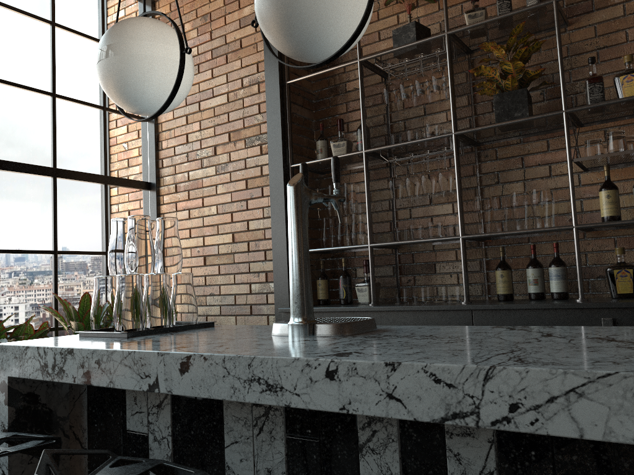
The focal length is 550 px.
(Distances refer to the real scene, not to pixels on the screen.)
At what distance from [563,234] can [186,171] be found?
2.65m

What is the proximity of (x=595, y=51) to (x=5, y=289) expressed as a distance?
12.1 feet

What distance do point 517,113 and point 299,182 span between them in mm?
1765

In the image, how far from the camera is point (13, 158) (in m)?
3.48

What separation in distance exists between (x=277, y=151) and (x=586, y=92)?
1843 mm

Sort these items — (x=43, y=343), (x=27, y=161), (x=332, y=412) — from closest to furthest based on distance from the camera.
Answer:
(x=332, y=412) → (x=43, y=343) → (x=27, y=161)

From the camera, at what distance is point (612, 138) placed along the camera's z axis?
2620 mm

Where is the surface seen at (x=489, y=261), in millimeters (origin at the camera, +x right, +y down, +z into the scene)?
(1017, 144, 3237)

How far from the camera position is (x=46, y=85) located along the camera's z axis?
3.70 meters

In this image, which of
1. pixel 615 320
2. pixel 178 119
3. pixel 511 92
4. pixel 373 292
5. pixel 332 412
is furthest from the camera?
pixel 178 119

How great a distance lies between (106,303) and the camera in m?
1.92

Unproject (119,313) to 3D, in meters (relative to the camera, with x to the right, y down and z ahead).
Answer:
(-0.67, 0.26, 1.85)

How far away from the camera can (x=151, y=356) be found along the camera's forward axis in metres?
1.36

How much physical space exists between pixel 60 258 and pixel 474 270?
8.76ft

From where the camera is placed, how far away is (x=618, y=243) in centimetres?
285

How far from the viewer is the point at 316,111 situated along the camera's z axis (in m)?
4.00

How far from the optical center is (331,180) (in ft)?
12.7

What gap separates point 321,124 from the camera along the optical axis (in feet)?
12.2

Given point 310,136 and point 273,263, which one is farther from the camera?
point 310,136

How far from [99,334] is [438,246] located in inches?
85.2

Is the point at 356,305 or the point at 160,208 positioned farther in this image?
the point at 160,208

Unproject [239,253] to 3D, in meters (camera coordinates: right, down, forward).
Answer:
(-0.54, 0.11, 3.81)

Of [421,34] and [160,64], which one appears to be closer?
[160,64]
